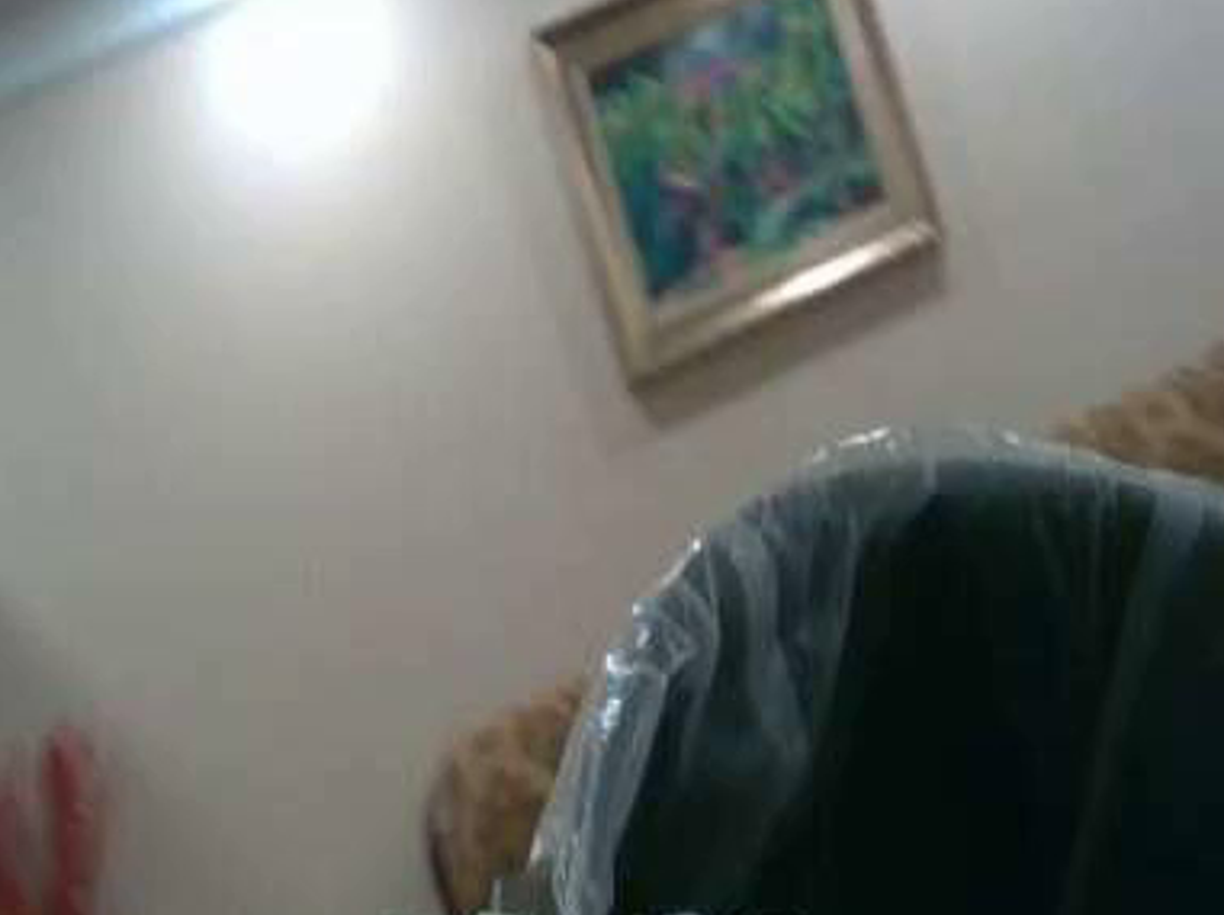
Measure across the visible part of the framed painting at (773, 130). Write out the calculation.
Real span ~ 79.2 cm
Edge pixels: (579, 193), (900, 90)
Apparent span = sqrt((900 - 579)**2 + (193 - 90)**2) = 337 px
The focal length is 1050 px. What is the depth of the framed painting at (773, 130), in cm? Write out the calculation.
Depth = focal length * real span / apparent span = 1050 * 79.2 / 337 = 246.8 cm
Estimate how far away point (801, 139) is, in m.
2.445
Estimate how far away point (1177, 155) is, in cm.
251.2
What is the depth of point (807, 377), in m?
2.400
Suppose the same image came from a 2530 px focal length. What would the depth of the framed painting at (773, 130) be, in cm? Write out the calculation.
Depth = focal length * real span / apparent span = 2530 * 79.2 / 337 = 594.6 cm
